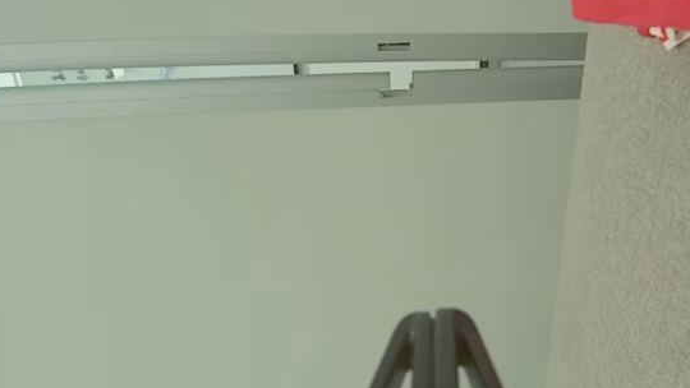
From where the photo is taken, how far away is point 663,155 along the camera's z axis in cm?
27.7

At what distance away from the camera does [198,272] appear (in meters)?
0.875

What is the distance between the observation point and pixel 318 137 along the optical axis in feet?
2.590

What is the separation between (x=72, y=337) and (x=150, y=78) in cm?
41.3

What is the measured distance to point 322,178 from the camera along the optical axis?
80.9 centimetres

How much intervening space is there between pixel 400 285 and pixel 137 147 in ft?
1.232

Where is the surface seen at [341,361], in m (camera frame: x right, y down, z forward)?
(-0.005, 0.249, 0.922)

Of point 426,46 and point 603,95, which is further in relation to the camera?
point 426,46

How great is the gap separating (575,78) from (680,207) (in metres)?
0.515

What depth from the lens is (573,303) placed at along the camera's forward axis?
0.417 meters

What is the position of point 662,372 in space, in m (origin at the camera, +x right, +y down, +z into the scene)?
(0.147, 0.082, 0.273)

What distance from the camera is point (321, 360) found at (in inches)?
36.42

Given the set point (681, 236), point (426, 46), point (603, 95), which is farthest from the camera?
point (426, 46)

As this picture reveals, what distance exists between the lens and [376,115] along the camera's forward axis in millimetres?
775

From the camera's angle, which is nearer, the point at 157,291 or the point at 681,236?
the point at 681,236

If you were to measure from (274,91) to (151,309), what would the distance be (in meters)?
0.366

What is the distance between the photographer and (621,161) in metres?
0.328

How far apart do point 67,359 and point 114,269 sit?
0.187 meters

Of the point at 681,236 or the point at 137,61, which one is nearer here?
the point at 681,236

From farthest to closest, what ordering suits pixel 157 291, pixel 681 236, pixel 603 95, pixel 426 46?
pixel 157 291, pixel 426 46, pixel 603 95, pixel 681 236

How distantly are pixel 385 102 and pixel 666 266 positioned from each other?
52.2cm

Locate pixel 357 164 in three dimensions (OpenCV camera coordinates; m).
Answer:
(0.016, -0.036, 0.800)

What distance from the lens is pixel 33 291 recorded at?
35.53 inches
